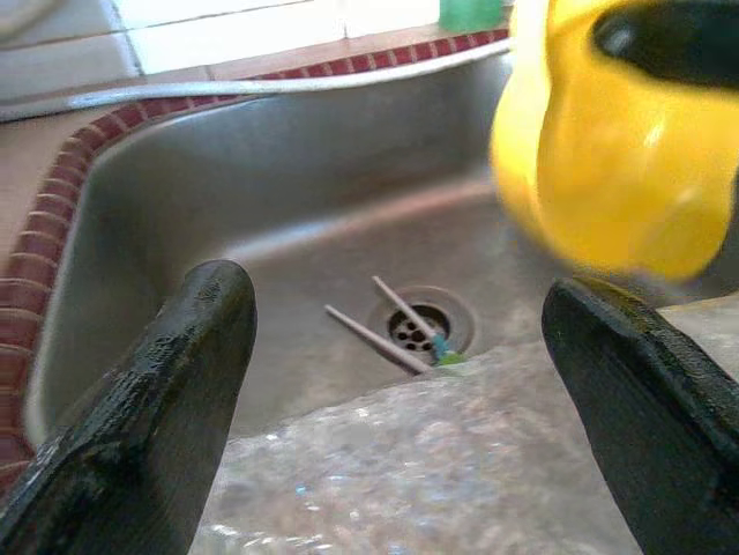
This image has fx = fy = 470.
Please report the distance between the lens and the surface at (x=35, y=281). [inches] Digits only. 8.0
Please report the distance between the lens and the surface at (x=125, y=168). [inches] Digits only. 12.9
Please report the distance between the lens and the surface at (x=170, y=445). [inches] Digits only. 2.5
